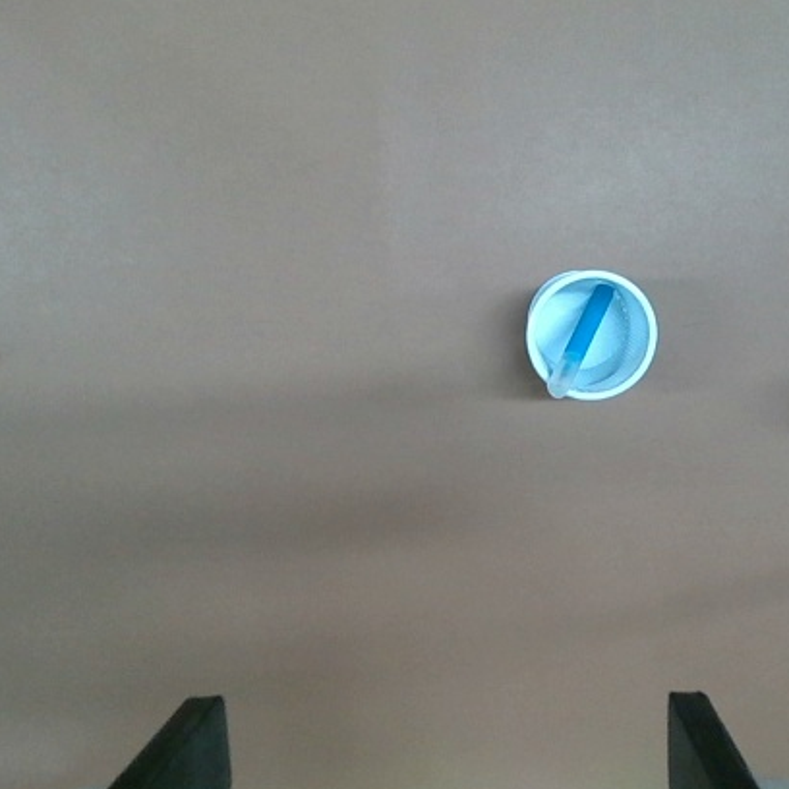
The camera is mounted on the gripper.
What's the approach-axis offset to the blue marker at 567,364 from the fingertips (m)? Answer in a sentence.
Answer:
The blue marker at 567,364 is 0.375 meters ahead.
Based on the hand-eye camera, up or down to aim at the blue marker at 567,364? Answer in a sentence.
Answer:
Move up in the image.
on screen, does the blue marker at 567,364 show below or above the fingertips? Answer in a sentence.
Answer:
In the camera image, the blue marker at 567,364 is above the fingertips.
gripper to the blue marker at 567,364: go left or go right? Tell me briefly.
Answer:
Right, judging by the image.
